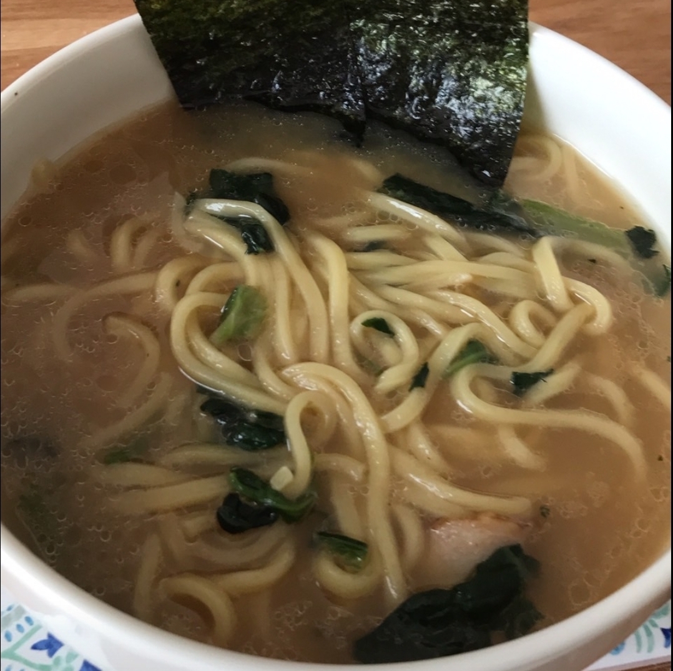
Looking at this photo, what's the depth of the pork slice seen at (x=465, y=547)? Use a full sentence.
The distance from the camera to the pork slice seen at (x=465, y=547) is 0.297 m.
Taking the cooked green leafy vegetable seen at (x=457, y=613) as the reference, how far behind it is the spot at (x=621, y=276) in depth? Use a full sentence.
The spot at (x=621, y=276) sits deeper in the scene than the cooked green leafy vegetable seen at (x=457, y=613), by 0.063 m.
depth from camera for the spot at (x=120, y=383)
Use a full sentence.
From the viewpoint of this photo, the spot at (x=120, y=383) is 0.318 m away.
What is the distance between the camera and the spot at (x=470, y=373)? Use a full sentence.
From the look of it, the spot at (x=470, y=373) is 0.327 m from the camera.
Taking depth into account, what's the distance between the pork slice seen at (x=465, y=547) and the cooked green leafy vegetable seen at (x=457, y=613)? Use a full sentence.
The Euclidean distance from the pork slice seen at (x=465, y=547) to the cooked green leafy vegetable seen at (x=457, y=613) measures 0.019 m.
Does the spot at (x=572, y=310) fall at a range of less than 0.7 m from the camera? Yes or no?
Yes
